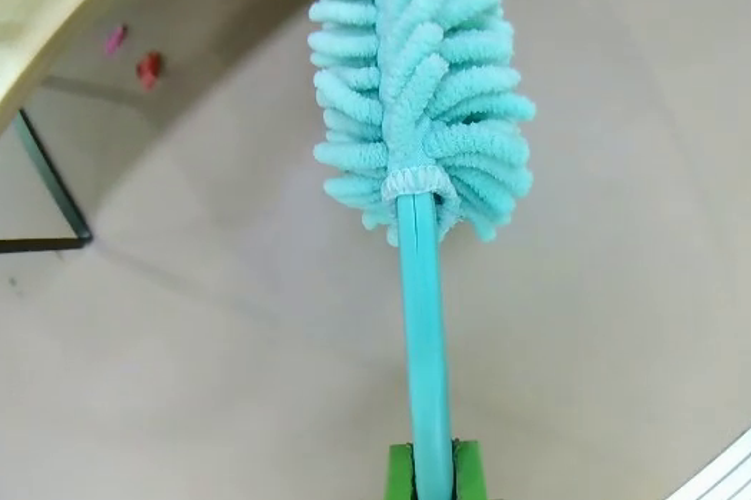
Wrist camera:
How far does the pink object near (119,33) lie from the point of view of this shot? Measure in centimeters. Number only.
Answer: 29.9
